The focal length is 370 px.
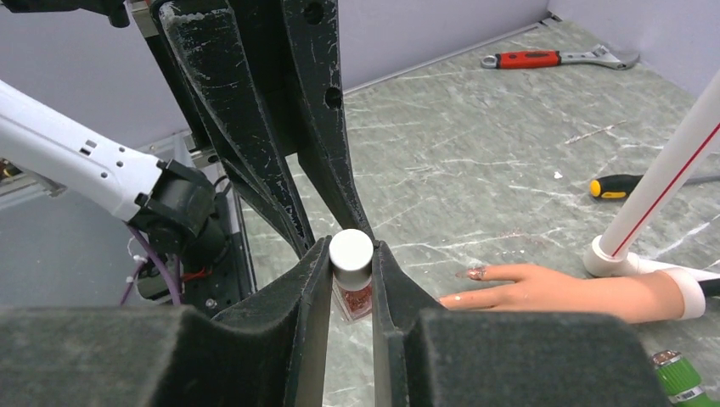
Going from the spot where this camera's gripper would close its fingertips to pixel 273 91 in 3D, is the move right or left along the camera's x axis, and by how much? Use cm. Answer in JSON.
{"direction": "left", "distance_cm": 3.4}

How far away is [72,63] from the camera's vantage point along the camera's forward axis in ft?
1.813

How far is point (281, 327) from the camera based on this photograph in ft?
0.210

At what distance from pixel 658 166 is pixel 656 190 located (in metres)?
0.022

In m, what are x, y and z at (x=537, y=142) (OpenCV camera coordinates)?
(0.255, -0.088, 0.549)

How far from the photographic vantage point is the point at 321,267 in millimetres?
111

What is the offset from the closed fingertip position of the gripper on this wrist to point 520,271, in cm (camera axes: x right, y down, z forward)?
(16.9, 5.6, 24.1)

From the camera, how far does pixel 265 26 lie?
0.137 meters

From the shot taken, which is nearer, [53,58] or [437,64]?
[53,58]

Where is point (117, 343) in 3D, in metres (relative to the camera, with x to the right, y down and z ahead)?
(-0.022, 0.012, 0.032)

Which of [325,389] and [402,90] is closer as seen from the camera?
[325,389]

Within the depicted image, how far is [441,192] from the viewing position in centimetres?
52.0

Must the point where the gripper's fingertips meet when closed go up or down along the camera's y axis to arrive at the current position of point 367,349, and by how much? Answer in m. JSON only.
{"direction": "down", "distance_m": 0.145}

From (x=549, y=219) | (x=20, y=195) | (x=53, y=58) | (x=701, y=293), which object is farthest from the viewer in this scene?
(x=20, y=195)

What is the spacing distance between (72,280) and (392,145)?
1.666 feet

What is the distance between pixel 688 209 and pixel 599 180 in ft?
0.359

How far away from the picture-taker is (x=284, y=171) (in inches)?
5.88

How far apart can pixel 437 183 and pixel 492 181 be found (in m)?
0.077

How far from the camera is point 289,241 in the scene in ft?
0.552

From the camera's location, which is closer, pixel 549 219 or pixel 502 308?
pixel 502 308

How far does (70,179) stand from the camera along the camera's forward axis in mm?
351

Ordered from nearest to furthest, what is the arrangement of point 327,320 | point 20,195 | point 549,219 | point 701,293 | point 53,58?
point 327,320, point 701,293, point 549,219, point 53,58, point 20,195

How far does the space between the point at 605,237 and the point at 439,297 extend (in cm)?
18.5

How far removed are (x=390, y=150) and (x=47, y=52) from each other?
0.523 meters

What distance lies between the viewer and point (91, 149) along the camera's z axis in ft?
1.160

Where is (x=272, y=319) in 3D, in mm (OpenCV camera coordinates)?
(-18, 23, 72)

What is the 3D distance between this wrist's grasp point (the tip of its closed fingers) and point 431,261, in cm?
32.6
